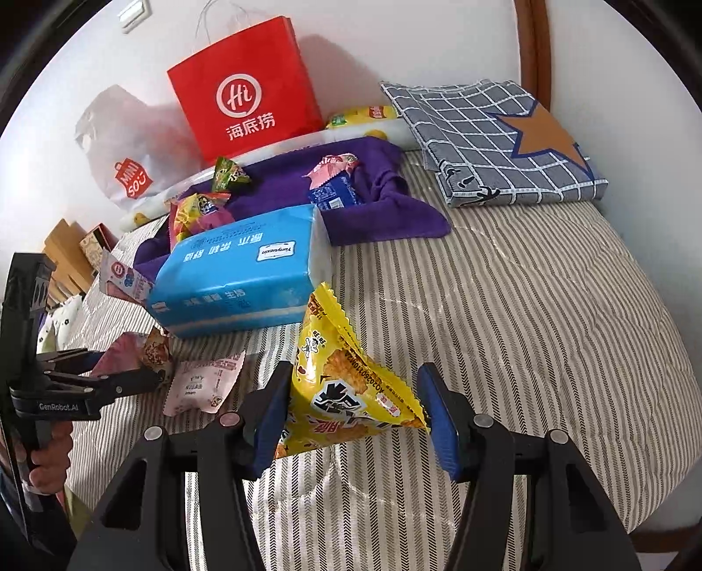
1. Depth to the point at column 356, row 274, please. [meters]
0.23
2. The point at column 246, row 117 and the striped bed at column 527, row 308: which of them is farther from the lens?
point at column 246, row 117
3. What's the distance between the point at column 484, row 252 and the point at column 356, row 274? [meters]
0.12
4. When you look at this photo, can you tell me which of the two, the point at column 424, row 481 or the point at column 219, row 239, is positioned farther away from the camera that took it?
point at column 219, row 239
5. From the camera's point of view, which is nearer: the point at column 378, row 464 or the point at column 484, row 252?
point at column 378, row 464
